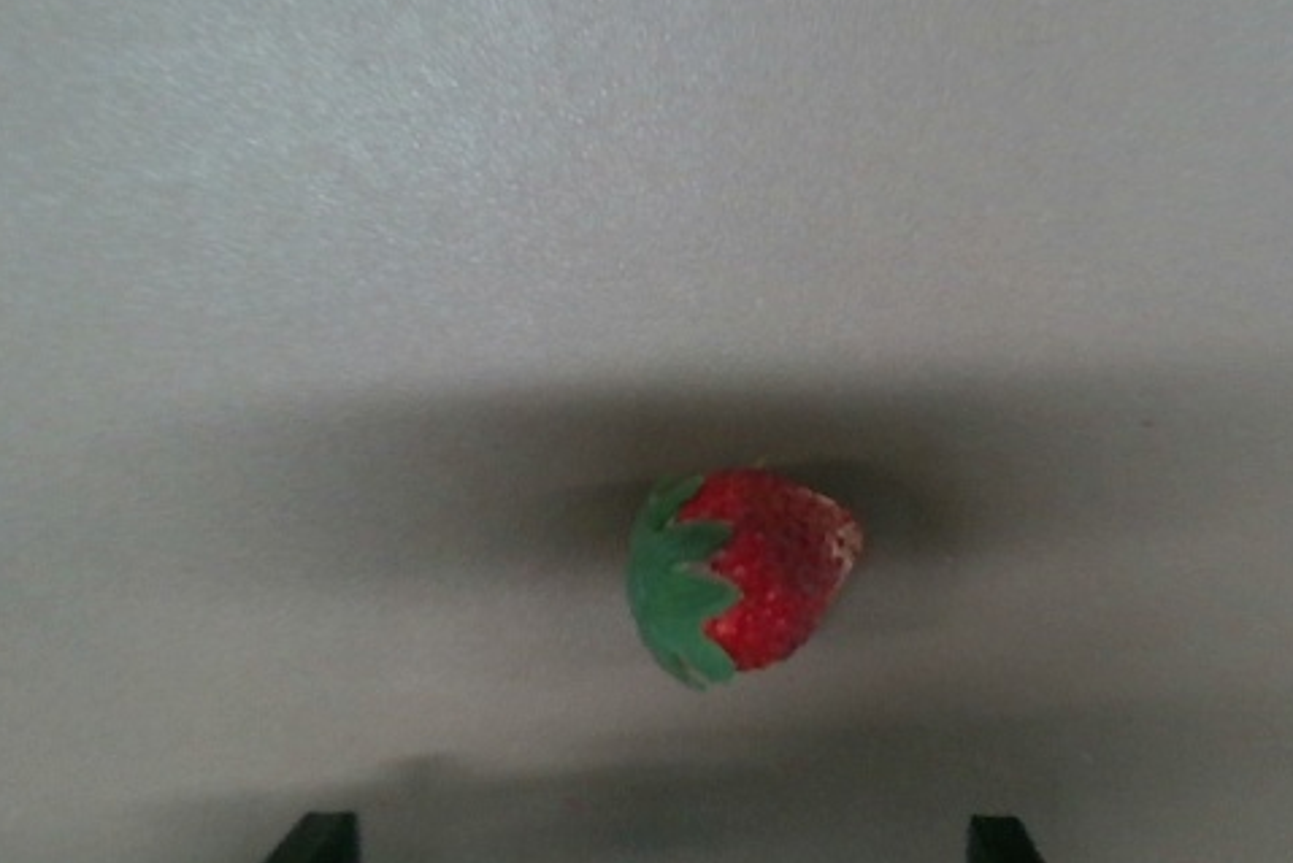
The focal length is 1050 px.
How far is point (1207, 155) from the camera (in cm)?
16.9
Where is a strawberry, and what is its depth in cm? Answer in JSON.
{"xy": [742, 555], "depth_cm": 14.2}
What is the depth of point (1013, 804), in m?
0.184
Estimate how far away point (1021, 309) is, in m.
0.169
